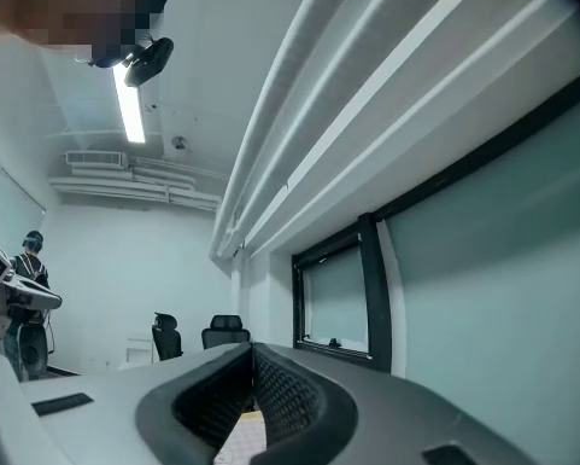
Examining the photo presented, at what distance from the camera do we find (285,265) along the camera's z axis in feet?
5.948

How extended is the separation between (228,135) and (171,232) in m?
1.578

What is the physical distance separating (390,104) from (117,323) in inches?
126.05

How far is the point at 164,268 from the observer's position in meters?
2.085

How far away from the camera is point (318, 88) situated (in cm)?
65.1

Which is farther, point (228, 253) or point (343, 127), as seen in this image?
point (228, 253)

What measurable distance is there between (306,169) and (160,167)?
86.77 inches

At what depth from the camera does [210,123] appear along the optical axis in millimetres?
1937

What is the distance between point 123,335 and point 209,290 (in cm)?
131.3

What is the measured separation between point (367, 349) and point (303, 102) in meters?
1.433

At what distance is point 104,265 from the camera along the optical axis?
65.49 inches

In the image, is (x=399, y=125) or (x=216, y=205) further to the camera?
(x=216, y=205)

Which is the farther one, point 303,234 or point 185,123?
point 185,123

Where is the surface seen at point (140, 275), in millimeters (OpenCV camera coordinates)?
(-1969, 550, 1879)

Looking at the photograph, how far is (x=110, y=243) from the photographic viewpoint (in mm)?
1803

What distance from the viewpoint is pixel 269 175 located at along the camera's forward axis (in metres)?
1.087

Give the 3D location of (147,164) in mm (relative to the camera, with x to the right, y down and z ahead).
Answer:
(-1919, -995, 2006)

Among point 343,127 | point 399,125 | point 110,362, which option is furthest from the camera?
point 110,362

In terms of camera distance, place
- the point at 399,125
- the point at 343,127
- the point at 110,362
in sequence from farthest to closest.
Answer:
the point at 110,362
the point at 343,127
the point at 399,125

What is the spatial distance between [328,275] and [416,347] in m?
0.837

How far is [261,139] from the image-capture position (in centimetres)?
83.1

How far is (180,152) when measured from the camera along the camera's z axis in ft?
7.151

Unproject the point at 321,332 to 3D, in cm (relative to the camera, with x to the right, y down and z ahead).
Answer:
(28.6, 83.5, 141.5)
